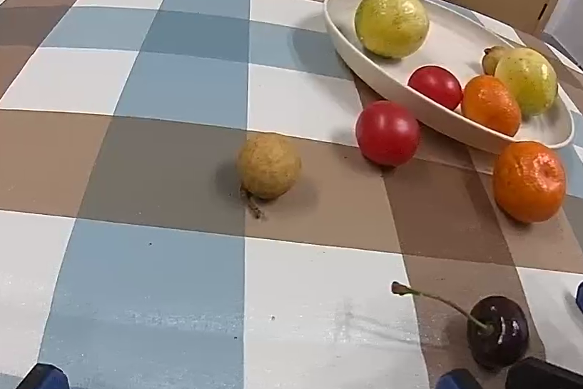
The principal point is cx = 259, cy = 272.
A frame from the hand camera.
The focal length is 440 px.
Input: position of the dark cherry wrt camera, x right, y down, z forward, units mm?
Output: (89, 32, 136)
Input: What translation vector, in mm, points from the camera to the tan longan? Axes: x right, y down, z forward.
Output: (7, -28, 162)
